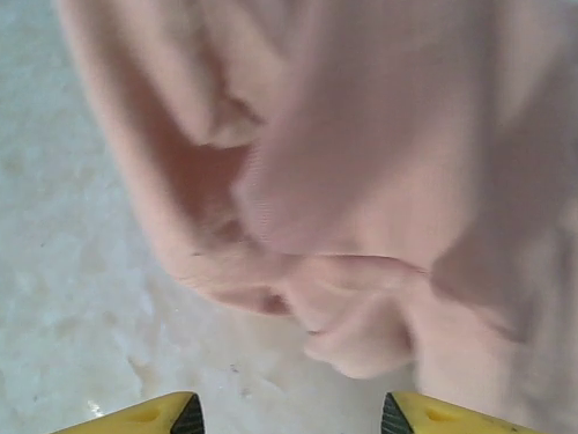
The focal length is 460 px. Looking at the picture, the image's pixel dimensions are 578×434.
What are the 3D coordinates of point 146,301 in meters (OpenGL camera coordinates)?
(-0.085, -0.050, -0.268)

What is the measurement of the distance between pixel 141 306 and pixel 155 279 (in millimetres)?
18

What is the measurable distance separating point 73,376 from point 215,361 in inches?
3.32

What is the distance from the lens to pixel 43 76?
1.247 ft

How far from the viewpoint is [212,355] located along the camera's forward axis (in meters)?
0.246

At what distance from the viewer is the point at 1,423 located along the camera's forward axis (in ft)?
0.812

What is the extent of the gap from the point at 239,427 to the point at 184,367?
4.5 cm

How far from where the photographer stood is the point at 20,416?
0.248 metres

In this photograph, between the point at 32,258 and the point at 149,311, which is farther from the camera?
the point at 32,258

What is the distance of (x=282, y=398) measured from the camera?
0.229m

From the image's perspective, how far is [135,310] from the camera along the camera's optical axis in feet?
0.875

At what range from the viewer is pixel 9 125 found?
0.360 metres

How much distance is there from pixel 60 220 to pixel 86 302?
2.65 inches

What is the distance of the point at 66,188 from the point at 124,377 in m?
0.146

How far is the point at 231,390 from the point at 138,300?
0.081 m

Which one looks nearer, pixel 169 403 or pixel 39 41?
pixel 169 403

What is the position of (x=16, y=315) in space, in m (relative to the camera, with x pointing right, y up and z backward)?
(-0.170, -0.061, -0.279)

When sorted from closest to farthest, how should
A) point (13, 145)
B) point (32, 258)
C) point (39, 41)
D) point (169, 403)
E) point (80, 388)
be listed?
point (169, 403) < point (80, 388) < point (32, 258) < point (13, 145) < point (39, 41)

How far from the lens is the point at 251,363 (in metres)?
0.240

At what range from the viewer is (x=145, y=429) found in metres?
0.072

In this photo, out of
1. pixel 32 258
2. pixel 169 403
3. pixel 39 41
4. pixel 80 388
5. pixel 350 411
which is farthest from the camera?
pixel 39 41

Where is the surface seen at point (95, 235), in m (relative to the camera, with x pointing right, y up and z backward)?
(-0.127, -0.012, -0.297)
